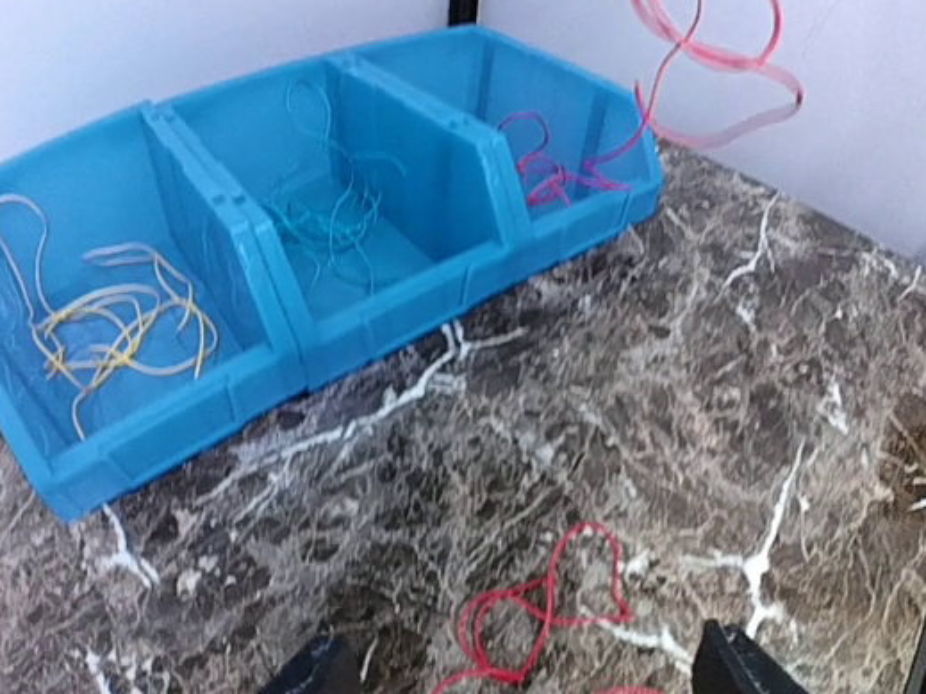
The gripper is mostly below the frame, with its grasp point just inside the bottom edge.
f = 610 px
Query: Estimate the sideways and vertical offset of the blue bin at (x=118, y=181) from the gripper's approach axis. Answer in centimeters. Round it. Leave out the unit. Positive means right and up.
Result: (-29, 4)
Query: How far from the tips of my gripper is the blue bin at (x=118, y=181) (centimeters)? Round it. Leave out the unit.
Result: 43
